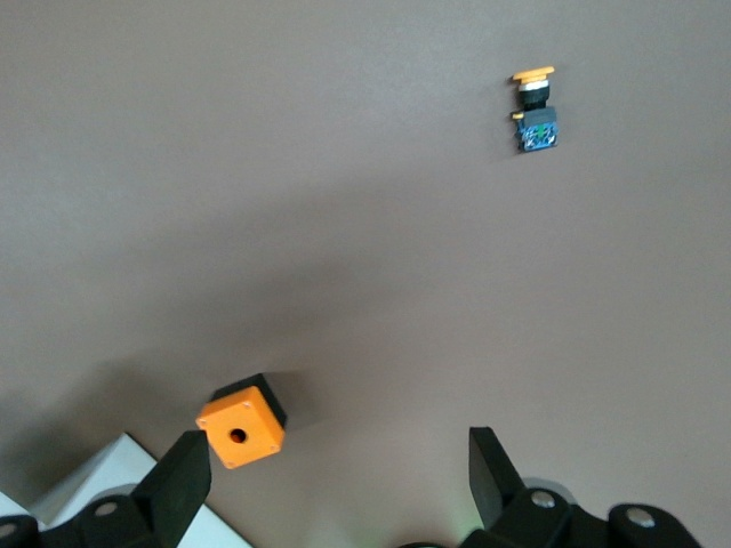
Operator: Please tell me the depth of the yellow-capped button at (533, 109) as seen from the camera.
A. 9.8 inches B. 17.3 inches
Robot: B
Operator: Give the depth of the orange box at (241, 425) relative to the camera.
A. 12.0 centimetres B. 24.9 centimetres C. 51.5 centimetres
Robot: C
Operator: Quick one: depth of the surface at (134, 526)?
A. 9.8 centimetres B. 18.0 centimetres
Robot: A
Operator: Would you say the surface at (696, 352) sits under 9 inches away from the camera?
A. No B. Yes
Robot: A
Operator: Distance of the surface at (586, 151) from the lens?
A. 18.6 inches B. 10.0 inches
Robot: A
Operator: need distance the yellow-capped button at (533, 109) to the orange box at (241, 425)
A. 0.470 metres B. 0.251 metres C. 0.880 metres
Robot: A
